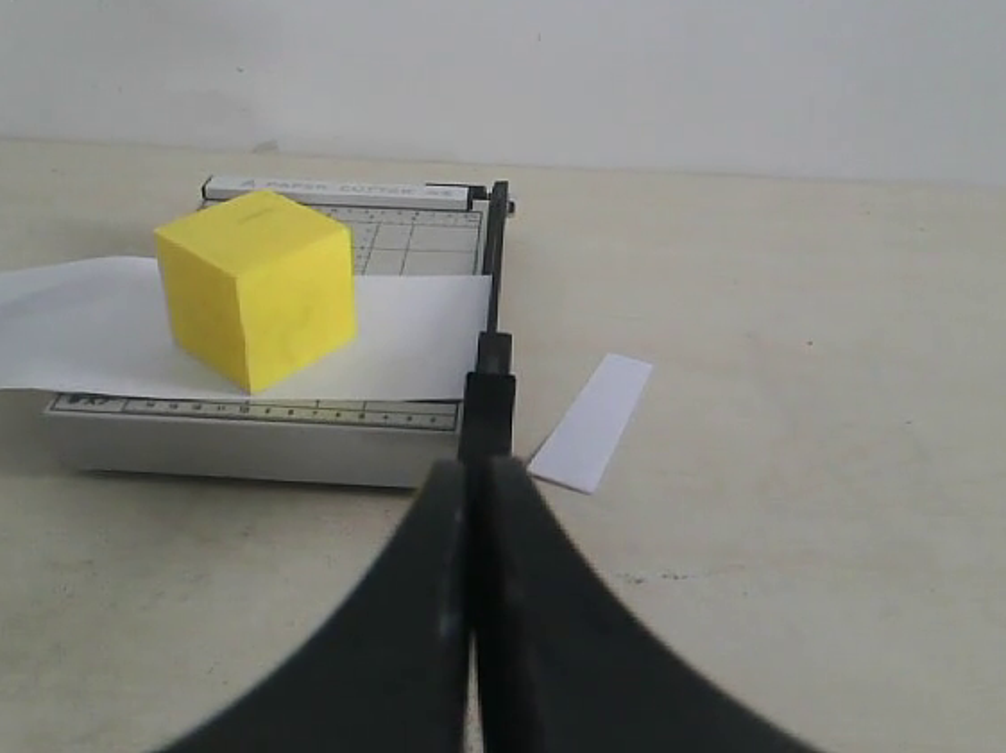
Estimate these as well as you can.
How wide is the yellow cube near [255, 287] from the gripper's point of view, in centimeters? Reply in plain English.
The width of the yellow cube near [255, 287] is 8.7 cm.
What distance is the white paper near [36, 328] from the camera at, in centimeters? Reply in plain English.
From the viewpoint of this photo, the white paper near [36, 328] is 42.1 cm away.
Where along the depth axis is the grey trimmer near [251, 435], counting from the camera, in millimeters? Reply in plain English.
The grey trimmer near [251, 435] sits 373 mm from the camera.
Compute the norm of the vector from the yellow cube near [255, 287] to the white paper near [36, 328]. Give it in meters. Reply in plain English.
The Euclidean distance from the yellow cube near [255, 287] to the white paper near [36, 328] measures 0.134 m.
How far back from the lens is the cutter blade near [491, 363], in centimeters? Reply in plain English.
Seen from the camera, the cutter blade near [491, 363] lies at a depth of 35.7 cm.
